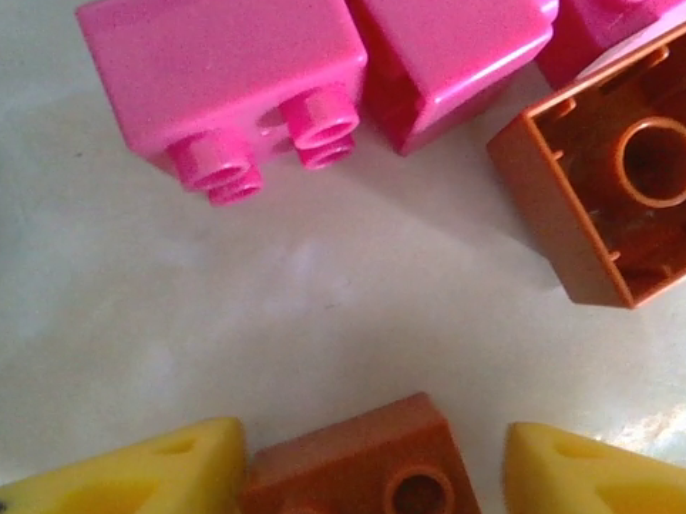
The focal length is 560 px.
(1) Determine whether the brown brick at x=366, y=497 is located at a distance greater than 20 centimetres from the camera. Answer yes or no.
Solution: No
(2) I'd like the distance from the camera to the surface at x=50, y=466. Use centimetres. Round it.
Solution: 10 centimetres
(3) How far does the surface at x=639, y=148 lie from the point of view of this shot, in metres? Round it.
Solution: 0.08 metres
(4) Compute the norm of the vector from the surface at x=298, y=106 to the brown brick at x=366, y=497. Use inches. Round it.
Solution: 2 inches
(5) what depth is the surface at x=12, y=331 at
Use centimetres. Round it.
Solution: 10 centimetres
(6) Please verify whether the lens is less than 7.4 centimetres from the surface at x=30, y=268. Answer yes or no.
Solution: No
